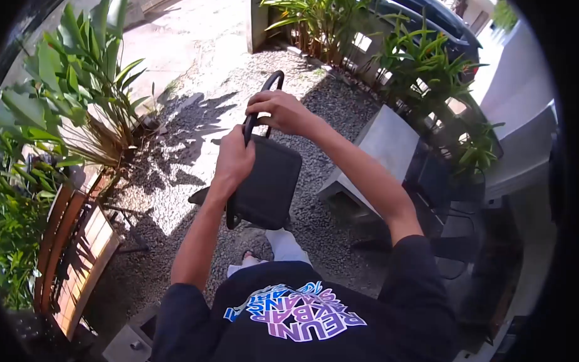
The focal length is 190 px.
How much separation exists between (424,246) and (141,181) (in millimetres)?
1805

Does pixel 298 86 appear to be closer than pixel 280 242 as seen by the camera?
No

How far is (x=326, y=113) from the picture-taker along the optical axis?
1.639m

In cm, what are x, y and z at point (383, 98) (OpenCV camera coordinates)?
(101.4, -84.9, 172.2)

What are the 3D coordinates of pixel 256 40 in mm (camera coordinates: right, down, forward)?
(-294, -1403, 1520)

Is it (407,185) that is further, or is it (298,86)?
(298,86)

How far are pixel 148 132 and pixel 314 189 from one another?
1.570 m

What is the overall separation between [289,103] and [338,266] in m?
1.384

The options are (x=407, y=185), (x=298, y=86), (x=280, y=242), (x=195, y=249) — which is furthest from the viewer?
(x=298, y=86)

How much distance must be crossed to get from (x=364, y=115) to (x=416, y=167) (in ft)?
2.299

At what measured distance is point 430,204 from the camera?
1.415m

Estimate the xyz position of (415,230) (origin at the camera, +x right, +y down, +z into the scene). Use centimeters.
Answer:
(21.5, 8.2, 26.7)

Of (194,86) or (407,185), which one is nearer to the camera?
(407,185)

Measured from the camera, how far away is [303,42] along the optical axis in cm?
169.4

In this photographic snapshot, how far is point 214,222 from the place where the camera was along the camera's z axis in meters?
0.307

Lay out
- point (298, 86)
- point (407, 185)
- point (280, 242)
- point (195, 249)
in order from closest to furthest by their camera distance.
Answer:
point (195, 249)
point (280, 242)
point (407, 185)
point (298, 86)

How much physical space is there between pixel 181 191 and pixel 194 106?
0.814 metres

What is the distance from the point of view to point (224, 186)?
0.307 m

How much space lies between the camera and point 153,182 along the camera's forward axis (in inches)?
50.99

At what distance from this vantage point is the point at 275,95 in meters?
0.346

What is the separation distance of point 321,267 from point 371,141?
974 mm

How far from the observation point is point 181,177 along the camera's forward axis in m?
1.365

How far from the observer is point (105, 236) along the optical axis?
74.4 centimetres
